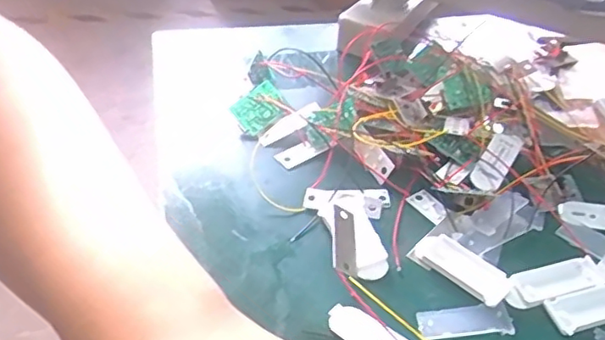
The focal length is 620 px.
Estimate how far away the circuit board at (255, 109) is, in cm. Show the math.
Edge pixels: (238, 125), (280, 91)
True span ≈ 3.7 cm
Apparent span = sqrt((280 - 238)^2 + (125 - 91)^2) = 54 px
Distance = focal length * true span / apparent span = 620 * 3.7 / 54 = 42.5 cm
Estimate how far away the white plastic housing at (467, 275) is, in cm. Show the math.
Edge pixels: (420, 241), (507, 295)
True span ≈ 5.6 cm
Apparent span = sqrt((507 - 420)^2 + (295 - 241)^2) = 102 px
Distance = focal length * true span / apparent span = 620 * 5.6 / 102 = 34.0 cm
